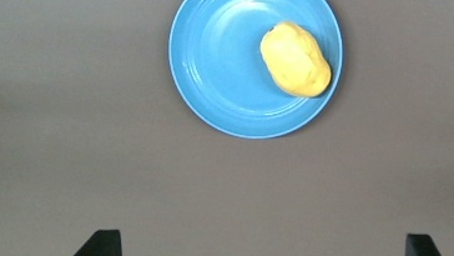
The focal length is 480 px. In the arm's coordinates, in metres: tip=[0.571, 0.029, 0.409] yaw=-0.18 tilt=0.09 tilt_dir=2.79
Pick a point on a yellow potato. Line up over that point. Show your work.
Yellow potato: pixel (294, 61)
Going straight down, the gripper lands at: (317, 87)
Gap right in the image ≈ -0.023 m
Gap up in the image ≈ 0.028 m
Image right, in the arm's axes = (cos(yaw), sin(yaw)) = (cos(-0.18), sin(-0.18)) = (0.984, -0.179)
Image up, in the arm's axes = (-sin(yaw), cos(yaw)) = (0.179, 0.984)
Move = gap right × image right + gap up × image up = -0.023 × (0.984, -0.179) + 0.028 × (0.179, 0.984) = (-0.018, 0.032) m
Goal = tip + move = (0.571, 0.029) + (-0.018, 0.032) = (0.553, 0.061) m
Distance to move = √((-0.018)² + 0.032²) = 0.037 m
Lined up before the move (within 0.02 m)? 0.037 ≥ 0.02, so no
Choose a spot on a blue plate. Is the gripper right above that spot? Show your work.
Blue plate: pixel (223, 80)
Going straight down, the gripper lands at: (317, 87)
Gap right in the image ≈ -0.112 m
Gap up in the image ≈ 0.004 m
Image right, in the arm's axes = (cos(yaw), sin(yaw)) = (cos(-0.18), sin(-0.18)) = (0.984, -0.179)
Image up, in the arm's axes = (-sin(yaw), cos(yaw)) = (0.179, 0.984)
Move = gap right × image right + gap up × image up = -0.112 × (0.984, -0.179) + 0.004 × (0.179, 0.984) = (-0.109, 0.024) m
Goal = tip + move = (0.571, 0.029) + (-0.109, 0.024) = (0.462, 0.053) m
Distance to move = √((-0.109)² + 0.024²) = 0.112 m
Lined up (within 0.02 m)? 0.112 ≥ 0.02, so no
